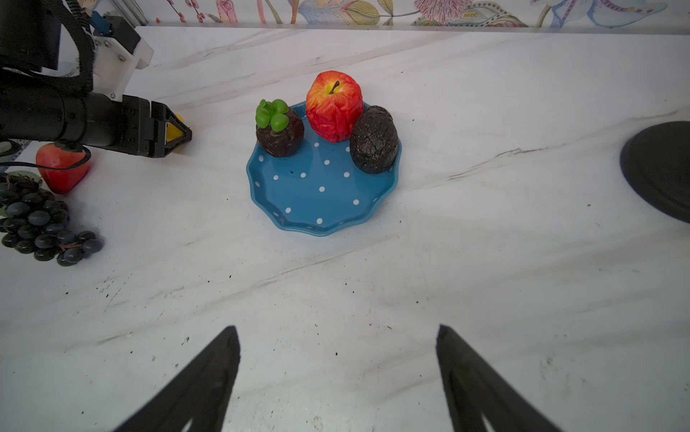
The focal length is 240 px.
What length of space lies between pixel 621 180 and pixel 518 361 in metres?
0.219

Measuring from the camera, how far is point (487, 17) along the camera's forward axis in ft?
1.328

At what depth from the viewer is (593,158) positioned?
0.275m

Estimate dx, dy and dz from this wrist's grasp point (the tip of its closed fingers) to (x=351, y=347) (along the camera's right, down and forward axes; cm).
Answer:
(1.4, 7.8, 14.1)

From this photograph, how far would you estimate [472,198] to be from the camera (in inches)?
10.96

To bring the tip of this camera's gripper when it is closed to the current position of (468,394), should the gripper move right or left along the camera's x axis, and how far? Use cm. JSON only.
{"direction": "right", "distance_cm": 4.1}

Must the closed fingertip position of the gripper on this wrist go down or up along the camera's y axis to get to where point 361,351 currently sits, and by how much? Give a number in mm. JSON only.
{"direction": "down", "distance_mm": 80}

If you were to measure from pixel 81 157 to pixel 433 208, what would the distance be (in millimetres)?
516

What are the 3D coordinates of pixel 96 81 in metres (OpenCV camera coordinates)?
(-0.265, -0.129, 0.265)

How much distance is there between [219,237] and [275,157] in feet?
0.399

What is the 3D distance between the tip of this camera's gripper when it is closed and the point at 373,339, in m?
0.161

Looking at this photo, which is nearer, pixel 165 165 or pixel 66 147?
pixel 66 147

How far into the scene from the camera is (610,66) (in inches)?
12.75

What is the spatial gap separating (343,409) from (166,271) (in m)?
0.251

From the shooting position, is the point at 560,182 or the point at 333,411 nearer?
the point at 333,411

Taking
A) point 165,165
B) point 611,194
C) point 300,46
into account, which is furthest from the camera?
point 300,46

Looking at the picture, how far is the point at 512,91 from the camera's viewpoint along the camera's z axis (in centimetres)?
33.1

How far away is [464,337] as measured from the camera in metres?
0.225

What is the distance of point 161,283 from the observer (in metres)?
0.295

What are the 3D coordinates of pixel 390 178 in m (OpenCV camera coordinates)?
(0.063, -0.032, 0.288)

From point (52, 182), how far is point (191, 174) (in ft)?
0.694

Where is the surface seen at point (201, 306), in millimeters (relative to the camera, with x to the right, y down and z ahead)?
(-155, 106, 276)

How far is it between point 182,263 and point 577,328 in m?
0.417

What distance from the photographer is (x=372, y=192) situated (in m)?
0.289

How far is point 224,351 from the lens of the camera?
8.5 cm

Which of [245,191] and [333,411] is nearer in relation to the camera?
[333,411]

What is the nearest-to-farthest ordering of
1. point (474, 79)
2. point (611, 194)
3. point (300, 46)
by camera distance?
point (611, 194) < point (474, 79) < point (300, 46)
